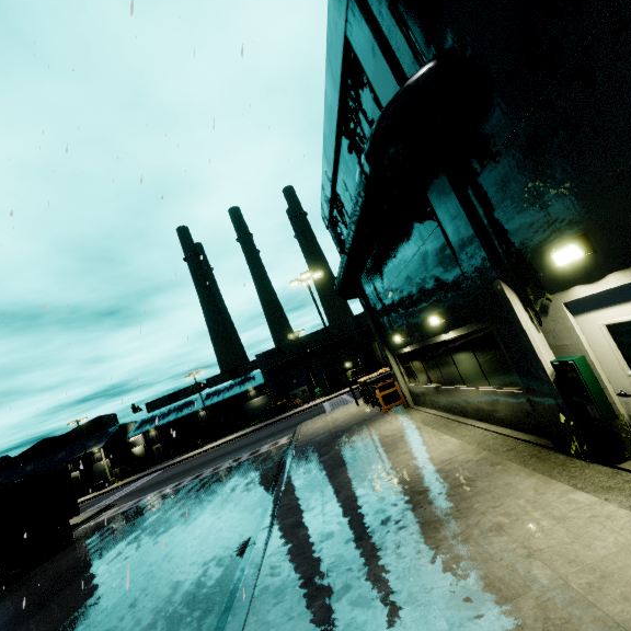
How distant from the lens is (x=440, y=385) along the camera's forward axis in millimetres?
12226

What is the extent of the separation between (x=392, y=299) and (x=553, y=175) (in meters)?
8.91

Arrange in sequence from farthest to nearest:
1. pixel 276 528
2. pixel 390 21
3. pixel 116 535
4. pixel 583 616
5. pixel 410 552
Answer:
1. pixel 116 535
2. pixel 276 528
3. pixel 390 21
4. pixel 410 552
5. pixel 583 616

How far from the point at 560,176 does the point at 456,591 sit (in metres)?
5.18

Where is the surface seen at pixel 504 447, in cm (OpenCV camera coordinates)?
(415, 290, 772)

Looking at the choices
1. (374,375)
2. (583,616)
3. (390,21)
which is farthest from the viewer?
(374,375)

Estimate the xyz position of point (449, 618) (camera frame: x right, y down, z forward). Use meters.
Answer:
(1.39, 3.13, 3.62)

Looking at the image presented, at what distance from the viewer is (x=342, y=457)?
1196 cm

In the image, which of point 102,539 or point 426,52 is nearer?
point 426,52

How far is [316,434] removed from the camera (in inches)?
759

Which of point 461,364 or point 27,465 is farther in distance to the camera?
point 27,465

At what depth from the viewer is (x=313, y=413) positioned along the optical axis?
34.9 meters

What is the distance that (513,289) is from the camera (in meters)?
6.18

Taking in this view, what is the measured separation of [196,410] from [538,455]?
56432mm

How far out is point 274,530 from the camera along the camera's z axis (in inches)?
311

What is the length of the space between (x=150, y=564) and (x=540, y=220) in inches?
493

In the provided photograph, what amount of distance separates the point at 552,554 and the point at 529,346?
10.7 ft

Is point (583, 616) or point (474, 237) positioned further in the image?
point (474, 237)

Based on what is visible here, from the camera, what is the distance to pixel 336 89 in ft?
32.9

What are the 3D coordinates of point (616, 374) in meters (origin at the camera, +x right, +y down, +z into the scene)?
(4.24, 0.83, 4.98)

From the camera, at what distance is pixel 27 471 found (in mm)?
50941

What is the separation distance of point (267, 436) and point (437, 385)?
21998mm

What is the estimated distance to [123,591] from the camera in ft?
28.7
